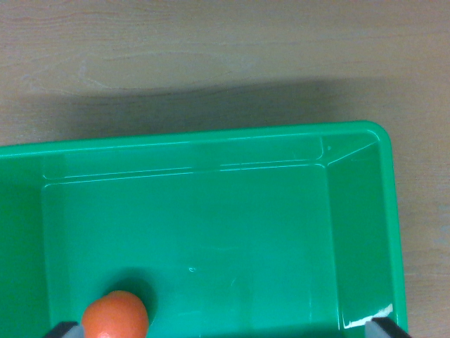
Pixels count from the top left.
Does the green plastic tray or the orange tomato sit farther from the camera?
The green plastic tray
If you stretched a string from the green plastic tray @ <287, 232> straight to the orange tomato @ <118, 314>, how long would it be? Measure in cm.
Approx. 21.4 cm
